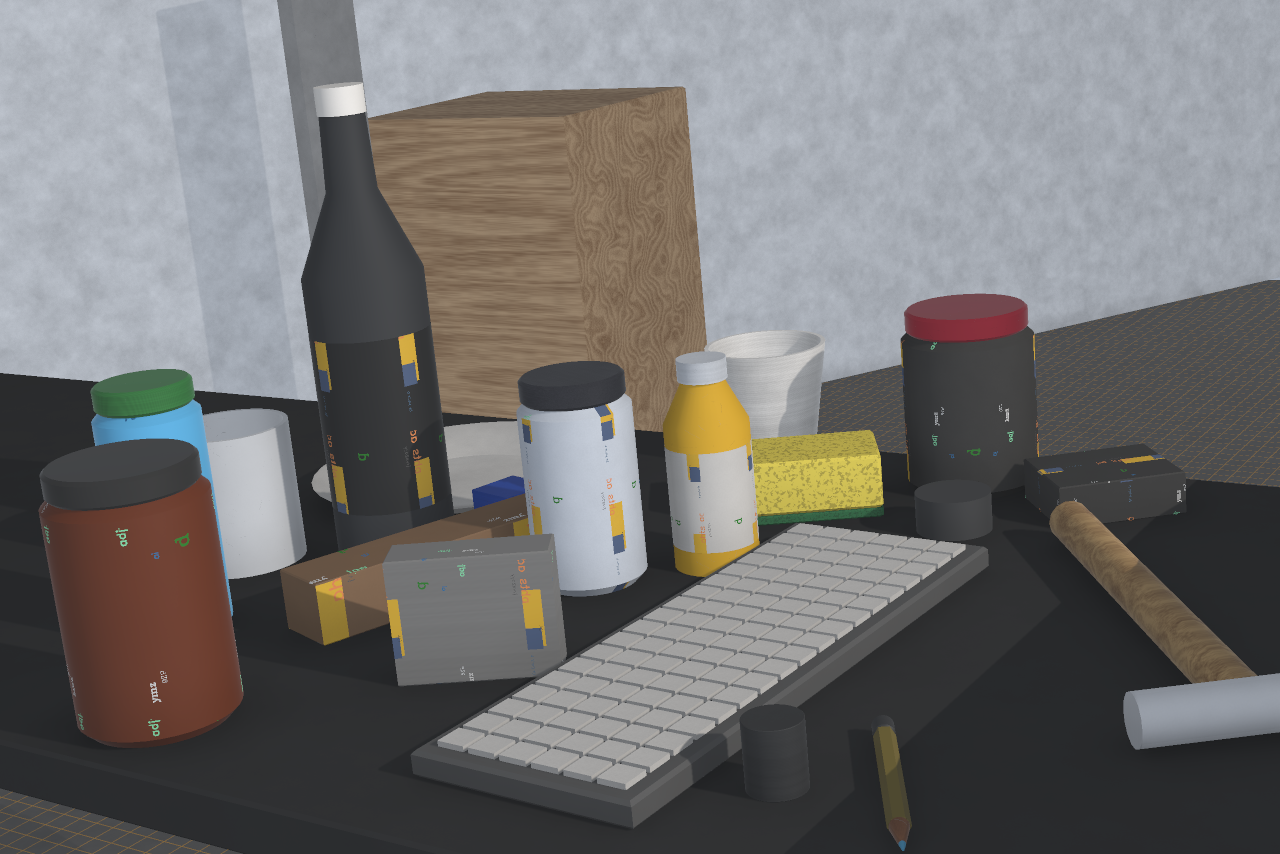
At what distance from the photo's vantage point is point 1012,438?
1.250 m

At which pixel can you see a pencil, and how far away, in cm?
[891, 779], 86.7 cm

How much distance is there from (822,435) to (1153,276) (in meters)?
4.166

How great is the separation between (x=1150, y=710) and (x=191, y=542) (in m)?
0.473

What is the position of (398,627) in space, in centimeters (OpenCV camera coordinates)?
(-12.8, 10.6, 103.8)

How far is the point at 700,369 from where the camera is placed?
114.6cm

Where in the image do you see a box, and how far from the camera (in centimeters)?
(1108,483), 118.8 centimeters

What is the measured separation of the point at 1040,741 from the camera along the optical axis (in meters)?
0.913

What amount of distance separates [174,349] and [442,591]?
3.129 metres

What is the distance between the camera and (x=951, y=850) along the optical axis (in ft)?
2.692

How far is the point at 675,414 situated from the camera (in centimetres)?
115.6

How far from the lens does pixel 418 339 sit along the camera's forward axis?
47.31 inches

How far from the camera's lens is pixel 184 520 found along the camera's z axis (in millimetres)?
981

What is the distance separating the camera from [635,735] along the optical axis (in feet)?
3.017

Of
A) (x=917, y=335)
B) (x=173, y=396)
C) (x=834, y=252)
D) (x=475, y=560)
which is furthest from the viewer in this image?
(x=834, y=252)

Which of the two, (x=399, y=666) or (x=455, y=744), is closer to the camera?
(x=455, y=744)

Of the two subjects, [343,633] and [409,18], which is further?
[409,18]

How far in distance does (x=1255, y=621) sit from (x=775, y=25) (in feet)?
12.041

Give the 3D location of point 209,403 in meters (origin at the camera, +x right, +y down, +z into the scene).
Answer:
(-0.376, -0.021, 1.710)
